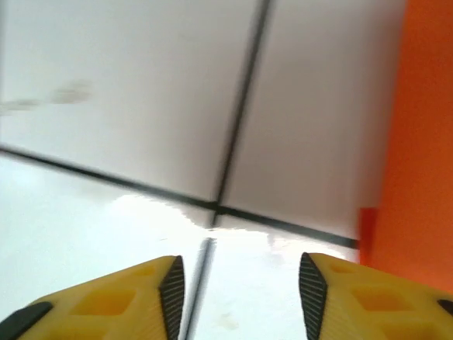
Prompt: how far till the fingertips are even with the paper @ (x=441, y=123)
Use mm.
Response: 33mm along the approach axis.

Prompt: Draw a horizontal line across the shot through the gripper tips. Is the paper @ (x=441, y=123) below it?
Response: No.

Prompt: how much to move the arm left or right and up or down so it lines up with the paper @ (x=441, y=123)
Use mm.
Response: About 70mm to the right and 36mm up.

